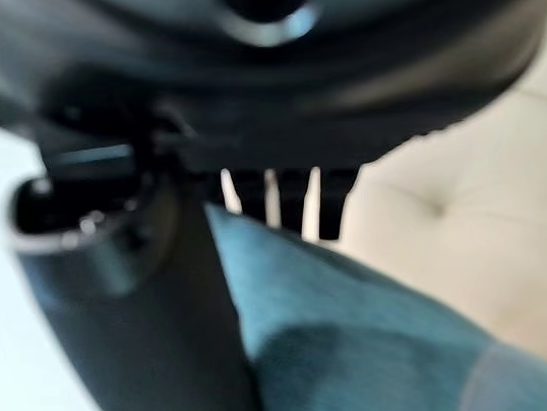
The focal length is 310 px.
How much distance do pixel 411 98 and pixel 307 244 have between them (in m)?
0.082

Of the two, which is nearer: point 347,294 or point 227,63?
point 227,63

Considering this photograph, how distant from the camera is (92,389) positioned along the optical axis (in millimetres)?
80

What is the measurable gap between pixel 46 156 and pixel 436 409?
0.445 feet

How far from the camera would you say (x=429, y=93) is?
6.0 centimetres

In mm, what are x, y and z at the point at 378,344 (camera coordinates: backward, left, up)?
(-109, -39, -51)

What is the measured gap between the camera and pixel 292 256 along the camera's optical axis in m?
0.127

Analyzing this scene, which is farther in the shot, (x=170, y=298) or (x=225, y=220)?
(x=225, y=220)

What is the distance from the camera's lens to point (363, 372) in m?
0.103

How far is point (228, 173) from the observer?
10.5 centimetres

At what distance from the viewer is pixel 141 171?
69 millimetres

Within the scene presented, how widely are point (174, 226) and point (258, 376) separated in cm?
6.8

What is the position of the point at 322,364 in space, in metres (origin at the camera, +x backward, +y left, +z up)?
(-0.107, -0.018, -0.058)

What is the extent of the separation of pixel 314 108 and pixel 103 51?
3.7cm

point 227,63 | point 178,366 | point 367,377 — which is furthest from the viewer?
point 367,377

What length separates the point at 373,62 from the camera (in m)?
0.054

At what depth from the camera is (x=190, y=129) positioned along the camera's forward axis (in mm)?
64

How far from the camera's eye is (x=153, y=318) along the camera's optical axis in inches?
2.77

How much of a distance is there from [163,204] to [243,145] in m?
0.023

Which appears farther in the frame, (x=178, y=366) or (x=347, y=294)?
(x=347, y=294)

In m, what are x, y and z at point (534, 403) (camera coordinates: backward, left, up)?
(-0.101, -0.094, -0.071)

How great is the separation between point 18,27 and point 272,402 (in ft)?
0.375

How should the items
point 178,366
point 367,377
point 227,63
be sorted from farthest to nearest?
point 367,377 → point 178,366 → point 227,63
